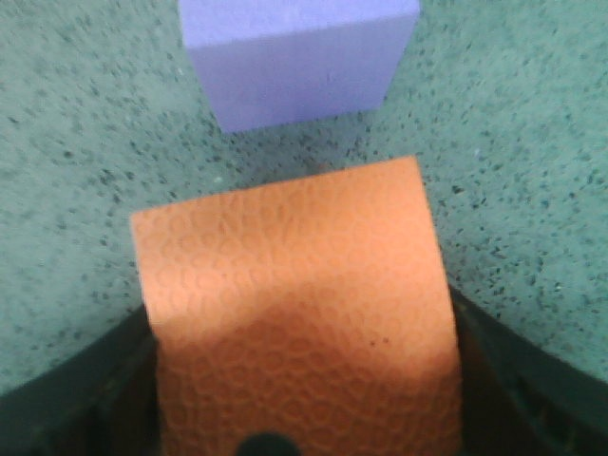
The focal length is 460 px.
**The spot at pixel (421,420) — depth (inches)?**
3.6 inches or so.

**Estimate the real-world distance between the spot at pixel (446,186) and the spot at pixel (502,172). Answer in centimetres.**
About 2.1 centimetres apart.

